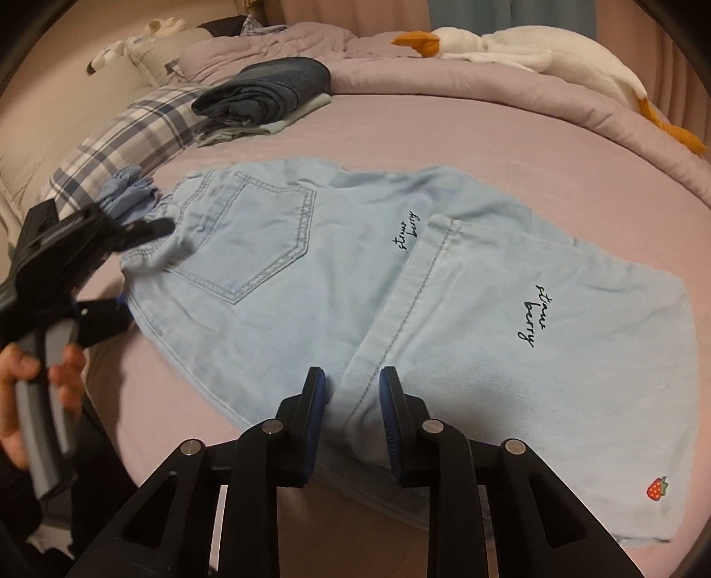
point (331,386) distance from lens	4.6 in
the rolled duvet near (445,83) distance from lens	14.2 in
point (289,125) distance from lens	14.8 in
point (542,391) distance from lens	4.0 in
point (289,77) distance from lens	13.5 in
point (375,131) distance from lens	12.5 in
